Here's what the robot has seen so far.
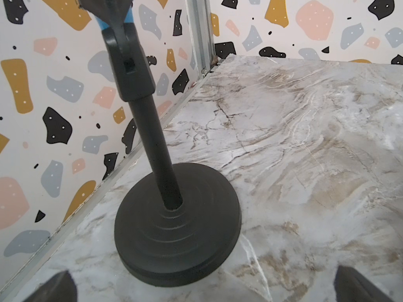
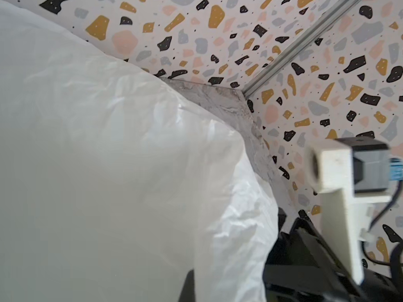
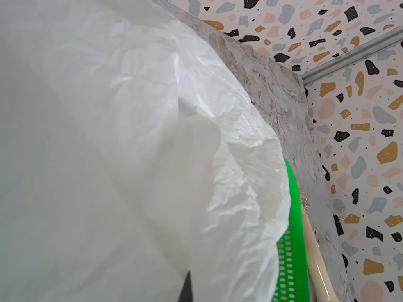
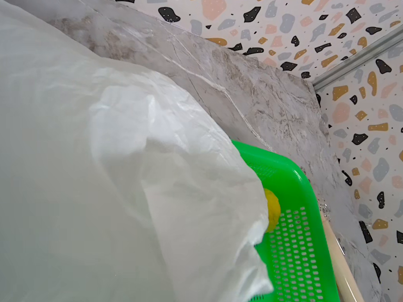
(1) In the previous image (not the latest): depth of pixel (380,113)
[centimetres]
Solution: about 72.6 centimeters
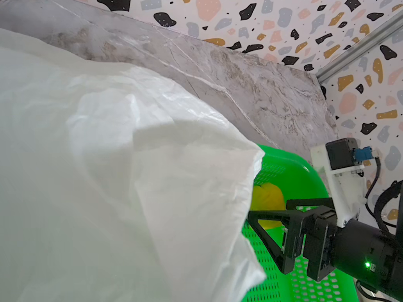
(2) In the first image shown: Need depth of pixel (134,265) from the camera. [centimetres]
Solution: about 21.0 centimeters
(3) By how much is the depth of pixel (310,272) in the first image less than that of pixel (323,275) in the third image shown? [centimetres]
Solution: 35.1 centimeters
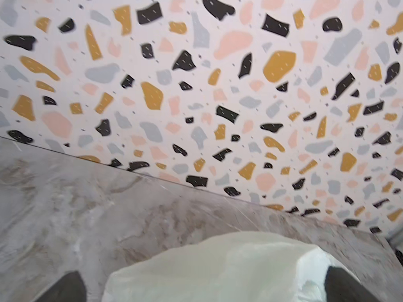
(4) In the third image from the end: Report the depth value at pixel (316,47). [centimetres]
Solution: about 69.2 centimeters
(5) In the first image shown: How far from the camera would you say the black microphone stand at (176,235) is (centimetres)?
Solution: about 21.5 centimeters
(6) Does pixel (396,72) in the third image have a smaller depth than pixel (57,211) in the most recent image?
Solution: no
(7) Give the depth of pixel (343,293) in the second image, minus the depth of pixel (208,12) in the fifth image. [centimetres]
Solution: -37.0 centimeters
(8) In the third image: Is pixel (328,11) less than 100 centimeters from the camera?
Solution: yes
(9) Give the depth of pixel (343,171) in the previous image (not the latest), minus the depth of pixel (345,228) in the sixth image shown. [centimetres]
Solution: -48.2 centimeters
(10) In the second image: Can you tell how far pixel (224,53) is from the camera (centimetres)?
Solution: about 71.0 centimeters
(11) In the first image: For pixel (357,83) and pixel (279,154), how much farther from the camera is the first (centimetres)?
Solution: about 7.7 centimeters
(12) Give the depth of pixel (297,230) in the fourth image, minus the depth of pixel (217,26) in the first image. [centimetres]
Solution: -9.6 centimeters
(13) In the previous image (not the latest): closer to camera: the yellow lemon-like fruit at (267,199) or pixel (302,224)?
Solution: pixel (302,224)
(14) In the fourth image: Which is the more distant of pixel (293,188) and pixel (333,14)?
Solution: pixel (333,14)
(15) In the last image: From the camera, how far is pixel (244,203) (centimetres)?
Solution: about 68.0 centimeters
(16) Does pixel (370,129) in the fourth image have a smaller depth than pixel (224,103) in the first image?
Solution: no
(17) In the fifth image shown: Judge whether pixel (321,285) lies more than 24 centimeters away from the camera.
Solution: yes
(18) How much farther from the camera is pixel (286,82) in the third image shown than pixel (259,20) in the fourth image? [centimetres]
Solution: 16.5 centimeters
